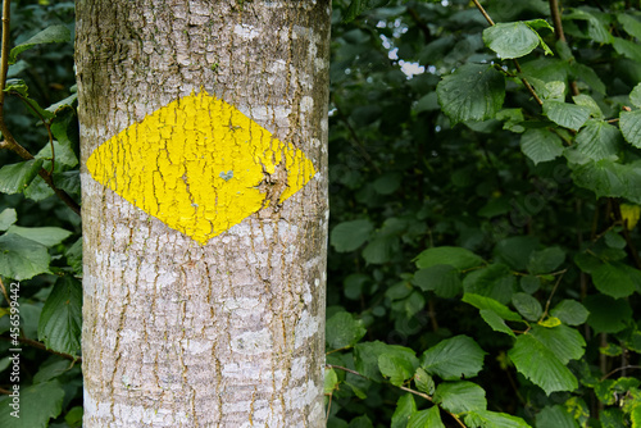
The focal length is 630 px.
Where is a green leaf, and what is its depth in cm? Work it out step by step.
Position in the image: (63, 317)
Edge pixels: (58, 351), (67, 276)
Span in the image = sqrt((67 - 58)^2 + (351 - 276)^2) = 76 px
Real span: about 7.5 cm
Depth = focal length * real span / span in the image = 630 * 7.5 / 76 = 62.2 cm
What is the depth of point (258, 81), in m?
0.489
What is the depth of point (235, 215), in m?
0.489
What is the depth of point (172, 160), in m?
0.481
